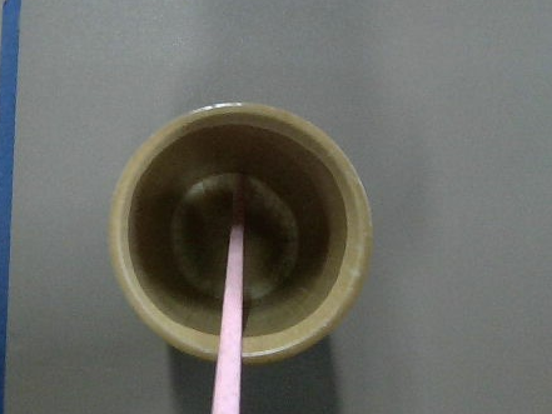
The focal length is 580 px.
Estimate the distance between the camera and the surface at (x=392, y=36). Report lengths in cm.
32.6 centimetres
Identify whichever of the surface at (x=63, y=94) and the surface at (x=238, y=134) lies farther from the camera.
the surface at (x=63, y=94)
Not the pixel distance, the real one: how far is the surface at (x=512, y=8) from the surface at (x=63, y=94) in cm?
25.8 centimetres
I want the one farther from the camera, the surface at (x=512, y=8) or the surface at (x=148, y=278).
the surface at (x=512, y=8)
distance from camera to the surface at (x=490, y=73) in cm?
32.9 centimetres
